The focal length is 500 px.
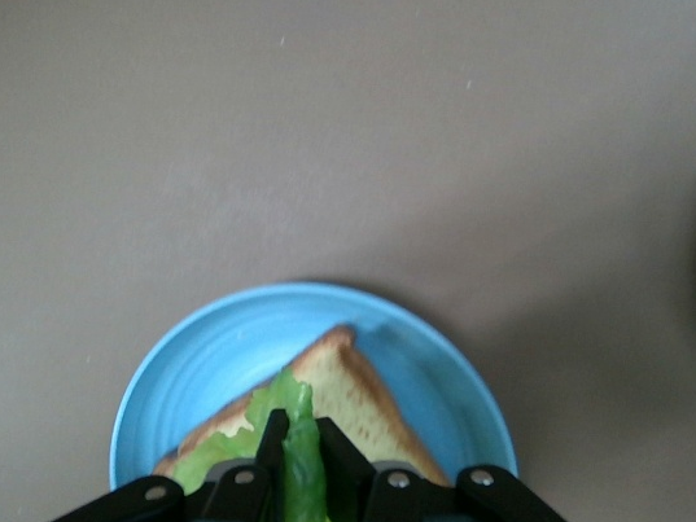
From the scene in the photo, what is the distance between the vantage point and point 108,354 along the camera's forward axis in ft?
0.901

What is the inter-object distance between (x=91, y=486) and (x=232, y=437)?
19.1cm

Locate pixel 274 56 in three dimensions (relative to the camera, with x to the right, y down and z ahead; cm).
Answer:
(-3.7, -10.3, 25.1)

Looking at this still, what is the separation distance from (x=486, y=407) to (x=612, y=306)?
7.9 cm

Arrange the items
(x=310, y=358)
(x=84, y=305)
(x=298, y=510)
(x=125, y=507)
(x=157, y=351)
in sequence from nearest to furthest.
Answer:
(x=125, y=507) → (x=298, y=510) → (x=310, y=358) → (x=157, y=351) → (x=84, y=305)

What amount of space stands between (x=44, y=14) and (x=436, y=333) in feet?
0.866

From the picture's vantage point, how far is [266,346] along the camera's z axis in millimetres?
243

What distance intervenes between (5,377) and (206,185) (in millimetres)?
164

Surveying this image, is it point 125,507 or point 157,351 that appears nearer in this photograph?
point 125,507

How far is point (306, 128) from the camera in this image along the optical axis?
252 millimetres

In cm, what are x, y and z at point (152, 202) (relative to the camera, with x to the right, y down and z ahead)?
(-10.4, -3.1, 26.5)

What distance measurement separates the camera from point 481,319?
0.250 m

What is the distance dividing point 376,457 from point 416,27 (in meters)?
0.196

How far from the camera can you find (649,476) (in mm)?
247

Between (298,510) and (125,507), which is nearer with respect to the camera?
(125,507)

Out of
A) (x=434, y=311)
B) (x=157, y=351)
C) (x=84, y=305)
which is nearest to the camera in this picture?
(x=157, y=351)

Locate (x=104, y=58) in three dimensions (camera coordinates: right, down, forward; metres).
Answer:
(-0.129, -0.107, 0.262)

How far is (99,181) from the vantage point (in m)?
0.268

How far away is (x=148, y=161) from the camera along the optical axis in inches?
10.37

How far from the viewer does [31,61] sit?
0.267 meters

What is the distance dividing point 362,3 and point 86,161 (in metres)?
0.167

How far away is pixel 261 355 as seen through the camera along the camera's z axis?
245 mm
